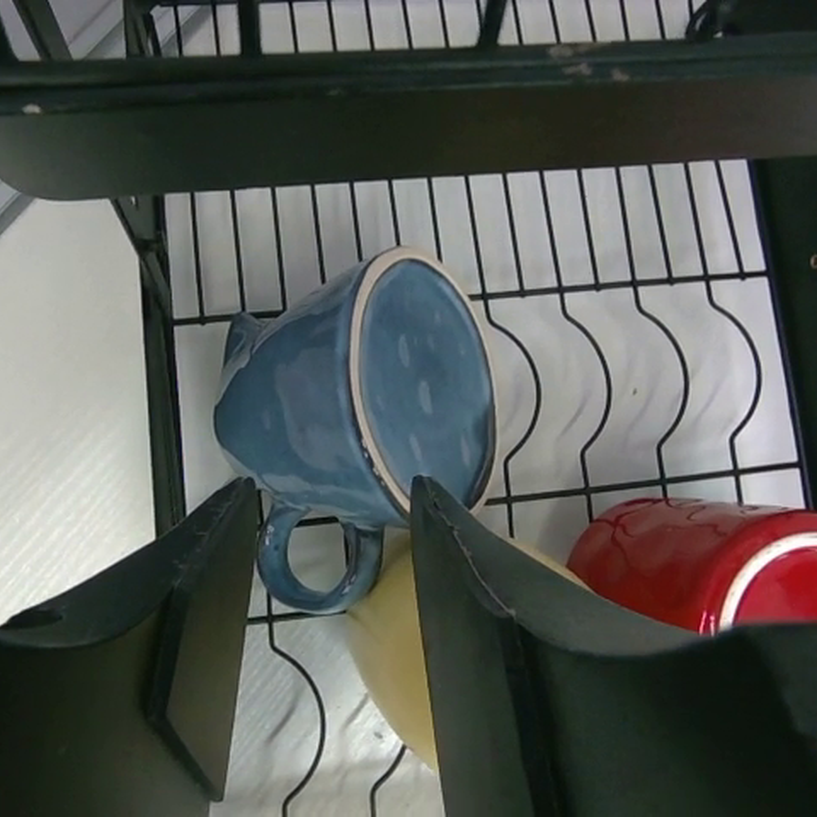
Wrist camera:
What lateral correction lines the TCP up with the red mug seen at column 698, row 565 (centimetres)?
right 11.6

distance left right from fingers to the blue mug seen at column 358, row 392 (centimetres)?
right 0.8

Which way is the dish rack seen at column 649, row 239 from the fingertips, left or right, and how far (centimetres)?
right 15.4

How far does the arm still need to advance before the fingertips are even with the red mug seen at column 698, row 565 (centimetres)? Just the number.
1.6

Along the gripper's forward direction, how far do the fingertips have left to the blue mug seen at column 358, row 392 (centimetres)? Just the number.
4.5

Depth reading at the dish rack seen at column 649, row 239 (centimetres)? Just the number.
32.2

